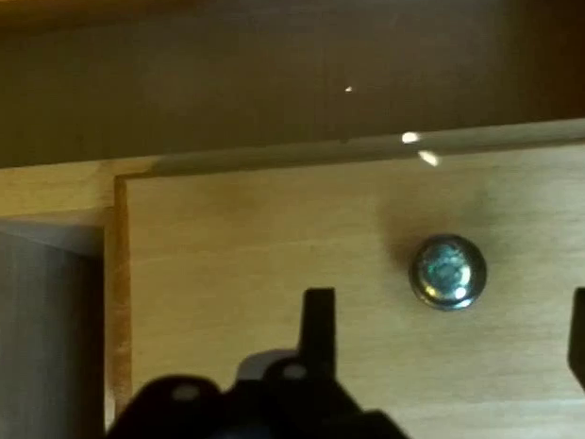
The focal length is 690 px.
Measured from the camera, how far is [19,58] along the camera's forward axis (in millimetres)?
435

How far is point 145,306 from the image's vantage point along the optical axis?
0.719 feet

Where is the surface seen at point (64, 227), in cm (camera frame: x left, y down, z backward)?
(8.9, 0.3, -27.8)

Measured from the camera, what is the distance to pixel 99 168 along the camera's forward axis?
0.827 ft

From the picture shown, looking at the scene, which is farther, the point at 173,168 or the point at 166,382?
the point at 173,168

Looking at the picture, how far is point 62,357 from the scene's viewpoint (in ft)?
1.041

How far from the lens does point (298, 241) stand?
214 millimetres

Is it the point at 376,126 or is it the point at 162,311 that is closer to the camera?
the point at 162,311

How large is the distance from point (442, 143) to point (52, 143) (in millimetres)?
274

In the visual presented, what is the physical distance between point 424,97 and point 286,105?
7.8cm

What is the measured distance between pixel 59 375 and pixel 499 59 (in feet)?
0.907

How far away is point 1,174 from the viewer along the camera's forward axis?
26.0 cm

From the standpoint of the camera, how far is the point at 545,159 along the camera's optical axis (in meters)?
0.206

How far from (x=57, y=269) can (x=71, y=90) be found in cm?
14.7

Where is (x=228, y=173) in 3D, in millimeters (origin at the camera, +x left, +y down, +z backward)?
(20, -15, -221)

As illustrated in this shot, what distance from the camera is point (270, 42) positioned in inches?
16.05

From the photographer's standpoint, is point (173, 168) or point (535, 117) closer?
point (173, 168)

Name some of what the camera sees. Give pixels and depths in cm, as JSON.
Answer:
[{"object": "drawer", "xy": [301, 238], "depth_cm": 21.3}, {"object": "knob", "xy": [448, 273], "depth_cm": 19.2}]
